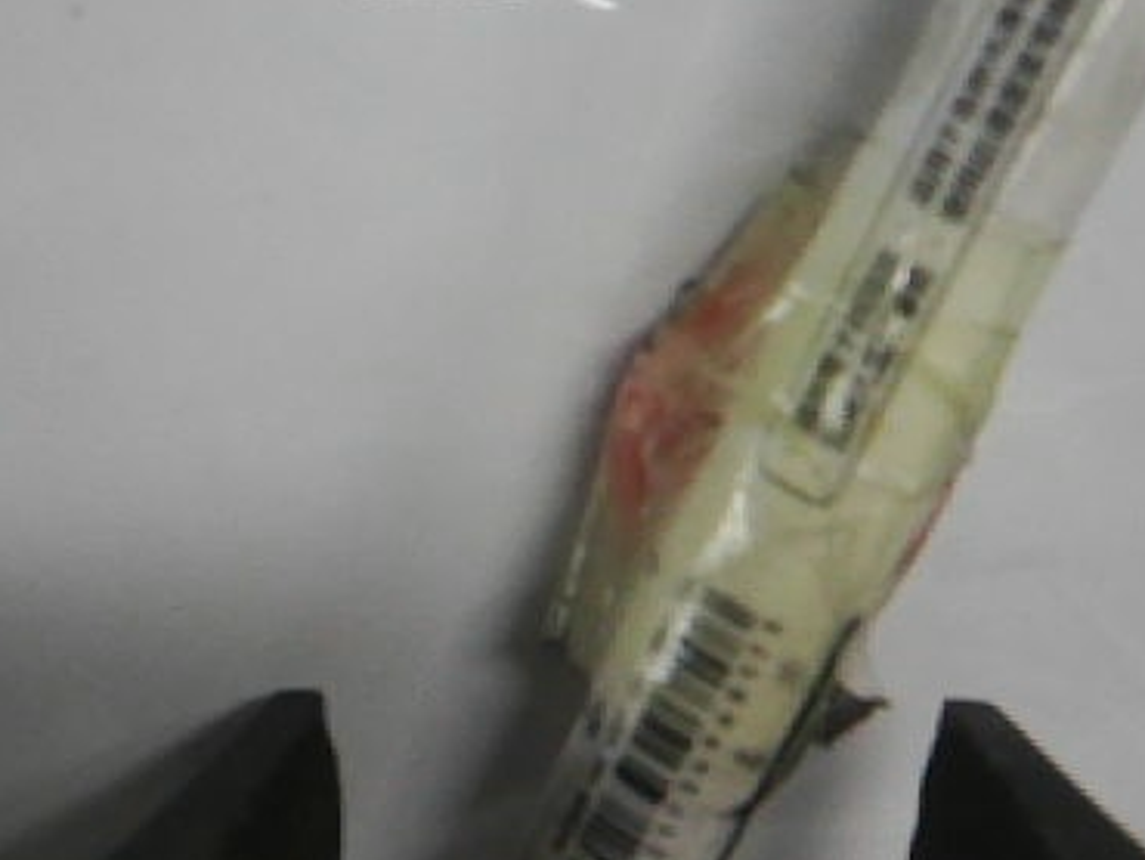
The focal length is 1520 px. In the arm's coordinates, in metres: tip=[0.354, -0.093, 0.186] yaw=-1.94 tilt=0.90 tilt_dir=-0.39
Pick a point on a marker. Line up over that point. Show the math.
Marker: pixel (796, 419)
Where the gripper would land: (631, 805)
Gap right in the picture ~ 0.010 m
Gap up in the picture ~ 0.020 m
Picture right, in the arm's axes = (cos(yaw), sin(yaw)) = (cos(-1.94), sin(-1.94)) = (-0.361, -0.933)
Picture up, in the arm's axes = (-sin(yaw), cos(yaw)) = (0.933, -0.361)
Move = gap right * picture right + gap up * picture up = 0.010 * (-0.361, -0.933) + 0.020 * (0.933, -0.361) = (0.015, -0.017) m
New position = tip + move = (0.354, -0.093) + (0.015, -0.017) = (0.369, -0.110) m
Length of the move = sqrt(0.015**2 + (-0.017)**2) = 0.023 m
Lined up already (within 0.02 m)? 0.023 >= 0.02, so no
